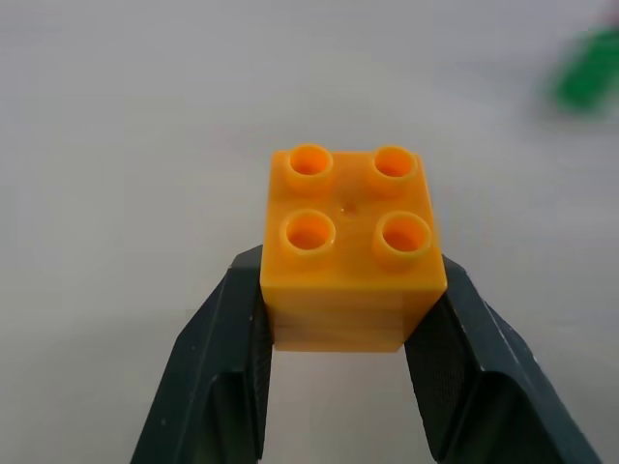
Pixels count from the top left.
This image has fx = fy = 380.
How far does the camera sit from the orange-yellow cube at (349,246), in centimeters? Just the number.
7.1
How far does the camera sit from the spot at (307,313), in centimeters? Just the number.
7.4
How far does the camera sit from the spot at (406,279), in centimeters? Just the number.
6.8
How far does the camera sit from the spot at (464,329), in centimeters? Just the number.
6.3
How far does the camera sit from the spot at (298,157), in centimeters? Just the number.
8.1
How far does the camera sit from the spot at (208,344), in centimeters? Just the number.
6.1
